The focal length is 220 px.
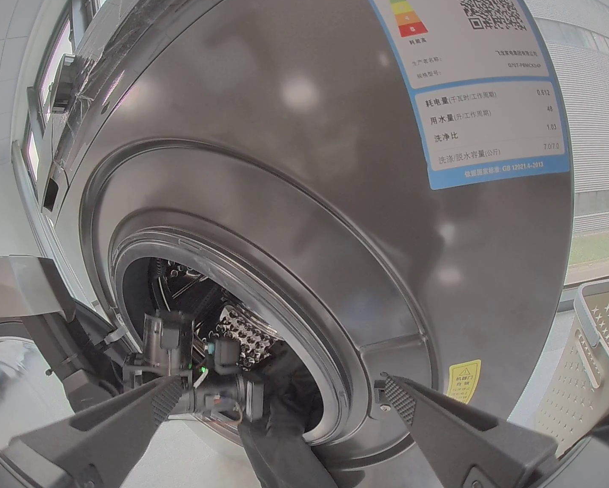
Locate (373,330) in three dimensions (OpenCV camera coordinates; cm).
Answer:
(4.2, 5.0, 12.2)

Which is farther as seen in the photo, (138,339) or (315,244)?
(138,339)

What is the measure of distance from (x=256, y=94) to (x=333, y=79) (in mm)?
33

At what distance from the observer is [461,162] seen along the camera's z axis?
7.3 centimetres

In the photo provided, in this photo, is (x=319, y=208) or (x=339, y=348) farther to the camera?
(x=339, y=348)

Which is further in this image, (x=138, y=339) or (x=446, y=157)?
(x=138, y=339)

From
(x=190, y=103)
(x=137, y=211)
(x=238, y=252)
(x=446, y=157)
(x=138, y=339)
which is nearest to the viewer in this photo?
(x=446, y=157)

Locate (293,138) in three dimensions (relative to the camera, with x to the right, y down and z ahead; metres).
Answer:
(-0.004, -0.045, 0.090)

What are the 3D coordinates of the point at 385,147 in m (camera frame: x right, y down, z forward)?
(0.031, -0.037, 0.081)

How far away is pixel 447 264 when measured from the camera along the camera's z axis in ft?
0.29

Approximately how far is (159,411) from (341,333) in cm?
10.9

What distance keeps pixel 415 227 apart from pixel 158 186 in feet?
0.52

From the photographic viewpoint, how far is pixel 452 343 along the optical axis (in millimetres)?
100

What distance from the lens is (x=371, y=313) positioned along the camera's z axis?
0.12m

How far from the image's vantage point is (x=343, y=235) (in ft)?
0.34

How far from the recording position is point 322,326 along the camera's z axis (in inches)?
5.37

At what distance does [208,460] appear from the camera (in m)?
0.42

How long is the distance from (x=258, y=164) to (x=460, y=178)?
8.6 cm

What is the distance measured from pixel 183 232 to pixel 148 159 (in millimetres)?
57

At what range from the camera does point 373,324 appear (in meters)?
0.12

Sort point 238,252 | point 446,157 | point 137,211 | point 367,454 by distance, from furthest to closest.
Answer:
point 367,454, point 137,211, point 238,252, point 446,157

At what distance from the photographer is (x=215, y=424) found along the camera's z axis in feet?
1.01

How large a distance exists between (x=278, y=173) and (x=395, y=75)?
62 mm
